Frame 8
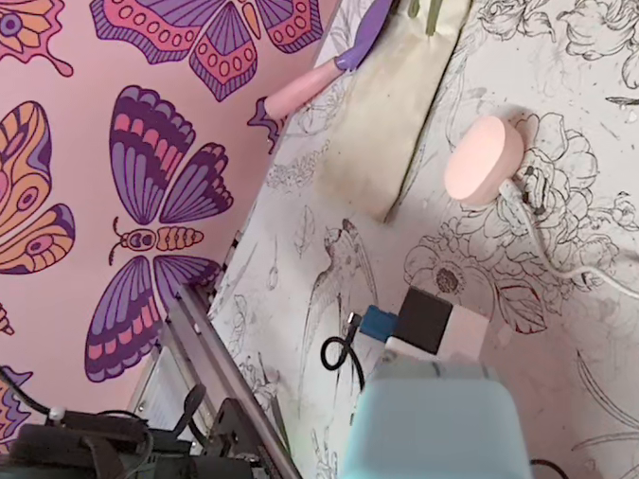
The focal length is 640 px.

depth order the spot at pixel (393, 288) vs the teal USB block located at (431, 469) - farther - The spot at pixel (393, 288).
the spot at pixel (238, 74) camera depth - 76.1 centimetres.
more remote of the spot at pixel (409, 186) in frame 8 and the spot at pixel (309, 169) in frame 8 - The spot at pixel (309, 169) in frame 8.
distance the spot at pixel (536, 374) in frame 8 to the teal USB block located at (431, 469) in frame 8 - 30.4 centimetres.
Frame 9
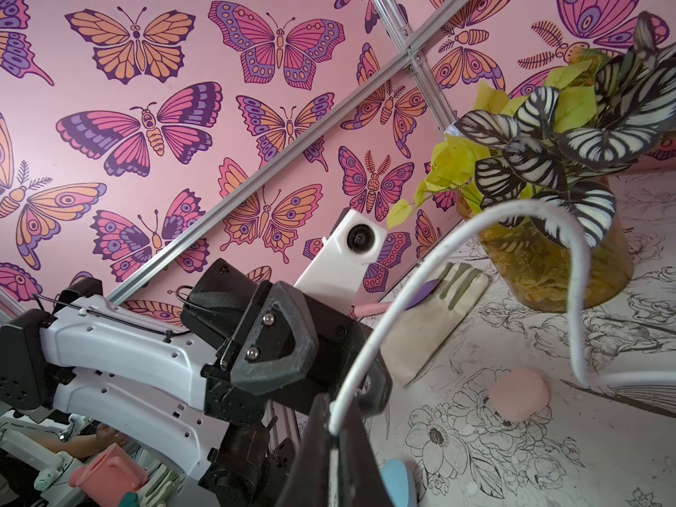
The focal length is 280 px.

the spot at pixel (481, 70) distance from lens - 63.5 centimetres.
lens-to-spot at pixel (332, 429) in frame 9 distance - 7.8 centimetres.
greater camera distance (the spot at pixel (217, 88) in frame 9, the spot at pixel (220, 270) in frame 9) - The spot at pixel (217, 88) in frame 9.
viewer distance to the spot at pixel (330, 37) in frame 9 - 67.5 centimetres.
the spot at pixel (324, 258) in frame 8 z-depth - 57.8 centimetres.
